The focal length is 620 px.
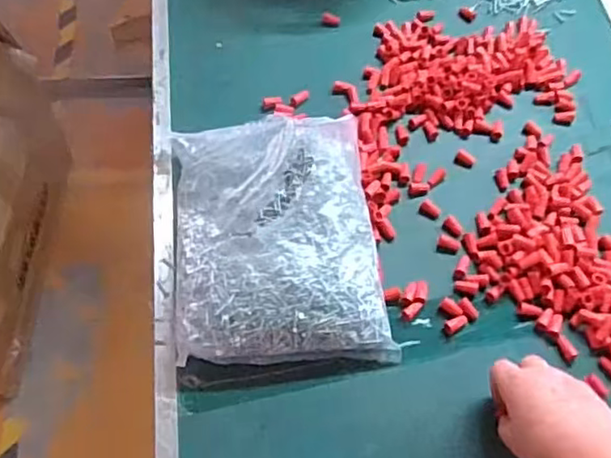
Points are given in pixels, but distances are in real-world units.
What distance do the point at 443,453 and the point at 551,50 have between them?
1.684 feet

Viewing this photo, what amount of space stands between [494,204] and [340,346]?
0.795ft

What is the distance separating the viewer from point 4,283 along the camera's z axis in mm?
1155

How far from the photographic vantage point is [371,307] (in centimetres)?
58.5

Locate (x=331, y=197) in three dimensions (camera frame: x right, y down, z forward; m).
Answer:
(0.025, -0.031, 0.616)

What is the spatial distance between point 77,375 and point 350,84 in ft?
2.877

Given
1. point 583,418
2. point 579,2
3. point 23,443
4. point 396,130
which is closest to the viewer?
point 583,418

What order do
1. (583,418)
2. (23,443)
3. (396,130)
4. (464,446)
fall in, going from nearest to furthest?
(583,418)
(464,446)
(396,130)
(23,443)

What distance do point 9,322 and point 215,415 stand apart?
0.811m

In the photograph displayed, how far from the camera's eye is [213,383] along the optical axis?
0.575 m

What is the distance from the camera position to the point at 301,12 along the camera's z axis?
32.38 inches

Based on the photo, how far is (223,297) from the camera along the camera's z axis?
571mm

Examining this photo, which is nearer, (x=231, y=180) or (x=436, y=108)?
(x=231, y=180)

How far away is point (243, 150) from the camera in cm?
62.9

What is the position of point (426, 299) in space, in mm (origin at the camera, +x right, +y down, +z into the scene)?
(120, 71, 621)

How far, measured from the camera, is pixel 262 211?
1.970 ft

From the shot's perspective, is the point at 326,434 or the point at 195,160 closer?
the point at 326,434

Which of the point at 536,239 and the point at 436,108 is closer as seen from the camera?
the point at 536,239

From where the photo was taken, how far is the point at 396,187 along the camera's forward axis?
687 mm

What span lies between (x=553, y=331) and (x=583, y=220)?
135 millimetres

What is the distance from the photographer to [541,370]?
51.9 centimetres

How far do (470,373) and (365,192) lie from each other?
0.680 feet

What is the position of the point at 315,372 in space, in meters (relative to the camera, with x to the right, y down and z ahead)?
(0.009, 0.136, 0.583)
